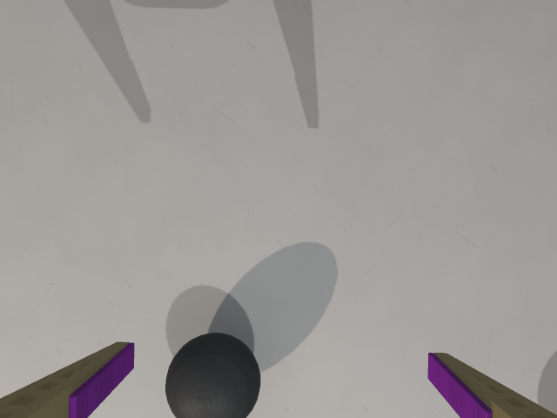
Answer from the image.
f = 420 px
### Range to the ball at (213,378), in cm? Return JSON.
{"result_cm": 22.8}

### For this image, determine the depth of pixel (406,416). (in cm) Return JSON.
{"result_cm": 27.9}

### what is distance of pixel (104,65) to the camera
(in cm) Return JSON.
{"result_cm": 28.2}

